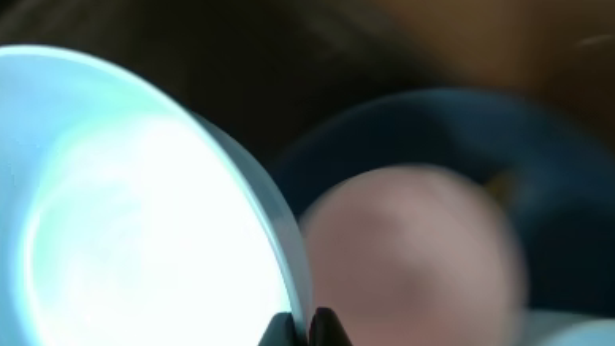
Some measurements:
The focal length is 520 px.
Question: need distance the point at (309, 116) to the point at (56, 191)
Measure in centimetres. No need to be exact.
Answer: Measured point to point, the point at (309, 116) and the point at (56, 191) are 15 cm apart.

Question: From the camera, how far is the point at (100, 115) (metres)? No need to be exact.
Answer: The distance between the lens and the point at (100, 115) is 0.13 m.

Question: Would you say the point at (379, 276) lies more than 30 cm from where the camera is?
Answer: no

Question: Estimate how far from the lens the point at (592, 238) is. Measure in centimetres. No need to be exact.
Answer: The point at (592, 238) lies at roughly 24 cm from the camera.

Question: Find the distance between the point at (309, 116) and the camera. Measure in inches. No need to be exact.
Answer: The point at (309, 116) lies at roughly 10 in from the camera.

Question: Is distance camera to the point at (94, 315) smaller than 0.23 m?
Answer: yes

